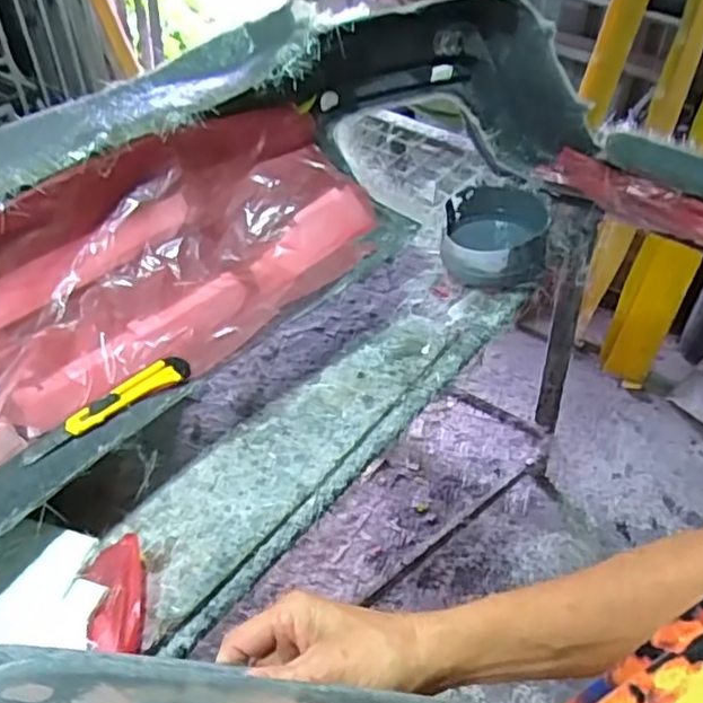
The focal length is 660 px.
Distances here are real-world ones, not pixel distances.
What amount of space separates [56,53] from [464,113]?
1.28 m

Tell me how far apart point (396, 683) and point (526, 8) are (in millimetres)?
1016

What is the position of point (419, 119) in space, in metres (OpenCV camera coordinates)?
(0.144, -0.493, 1.398)

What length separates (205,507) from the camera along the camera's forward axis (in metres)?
0.78

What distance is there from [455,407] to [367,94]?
3.371 ft

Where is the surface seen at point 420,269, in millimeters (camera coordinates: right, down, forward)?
(116, -139, 1111)

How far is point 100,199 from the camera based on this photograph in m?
0.82

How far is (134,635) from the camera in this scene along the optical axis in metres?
0.64

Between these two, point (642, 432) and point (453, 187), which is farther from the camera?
point (642, 432)

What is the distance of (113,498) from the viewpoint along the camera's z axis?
2.613ft

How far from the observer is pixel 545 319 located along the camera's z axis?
6.893ft

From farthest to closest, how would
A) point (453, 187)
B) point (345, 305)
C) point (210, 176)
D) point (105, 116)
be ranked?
point (453, 187), point (345, 305), point (210, 176), point (105, 116)

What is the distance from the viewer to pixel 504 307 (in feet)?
3.39

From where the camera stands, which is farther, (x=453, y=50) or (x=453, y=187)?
(x=453, y=187)

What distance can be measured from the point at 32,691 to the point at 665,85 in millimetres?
1980

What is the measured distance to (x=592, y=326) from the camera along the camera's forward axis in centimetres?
209.0

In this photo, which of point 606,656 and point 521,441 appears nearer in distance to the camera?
point 606,656

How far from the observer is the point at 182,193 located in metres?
0.90

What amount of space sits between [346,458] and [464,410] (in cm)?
108.5

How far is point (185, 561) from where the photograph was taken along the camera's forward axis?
730mm

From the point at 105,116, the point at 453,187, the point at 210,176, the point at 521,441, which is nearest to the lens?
the point at 105,116

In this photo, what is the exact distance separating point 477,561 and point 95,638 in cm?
108.9

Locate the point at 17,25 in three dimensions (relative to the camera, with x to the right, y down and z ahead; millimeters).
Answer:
(-885, -864, 1734)
